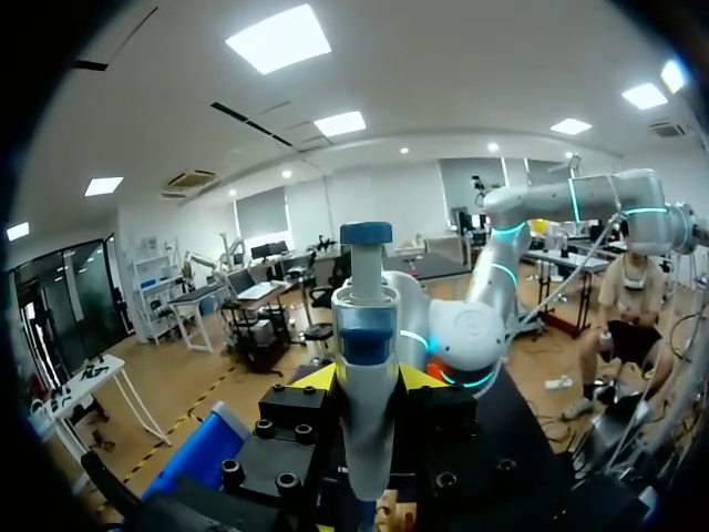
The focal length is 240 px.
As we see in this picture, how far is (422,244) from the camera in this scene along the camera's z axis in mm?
3720

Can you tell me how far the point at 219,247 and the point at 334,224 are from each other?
2985 mm

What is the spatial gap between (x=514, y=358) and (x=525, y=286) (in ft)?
6.937

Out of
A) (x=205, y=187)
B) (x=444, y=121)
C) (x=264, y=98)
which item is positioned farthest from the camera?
(x=205, y=187)

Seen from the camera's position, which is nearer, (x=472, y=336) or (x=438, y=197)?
(x=472, y=336)

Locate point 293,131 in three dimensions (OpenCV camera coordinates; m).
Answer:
(-0.961, -1.922, 2.580)

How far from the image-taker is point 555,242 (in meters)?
3.015

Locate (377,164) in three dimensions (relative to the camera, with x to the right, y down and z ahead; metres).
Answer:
(0.260, -2.519, 4.874)

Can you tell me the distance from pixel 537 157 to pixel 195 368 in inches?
301.63

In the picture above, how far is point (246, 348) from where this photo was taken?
2186 millimetres

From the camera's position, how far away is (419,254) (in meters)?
2.849

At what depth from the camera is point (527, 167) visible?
4.335 meters

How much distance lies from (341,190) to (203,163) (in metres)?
3.138

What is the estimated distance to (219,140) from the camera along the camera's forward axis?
2142 millimetres

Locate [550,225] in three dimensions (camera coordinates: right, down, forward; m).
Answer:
(3.140, -0.870, 3.038)

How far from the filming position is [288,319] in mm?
3029

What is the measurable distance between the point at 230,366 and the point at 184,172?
2.986 m

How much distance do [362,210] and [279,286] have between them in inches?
132.86

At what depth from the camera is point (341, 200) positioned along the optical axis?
5.142 meters

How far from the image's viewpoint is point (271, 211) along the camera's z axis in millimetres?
5385

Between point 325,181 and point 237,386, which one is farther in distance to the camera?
point 325,181

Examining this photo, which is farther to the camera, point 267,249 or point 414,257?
point 267,249

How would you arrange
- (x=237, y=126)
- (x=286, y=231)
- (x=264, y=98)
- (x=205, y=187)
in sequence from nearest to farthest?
(x=264, y=98)
(x=237, y=126)
(x=205, y=187)
(x=286, y=231)
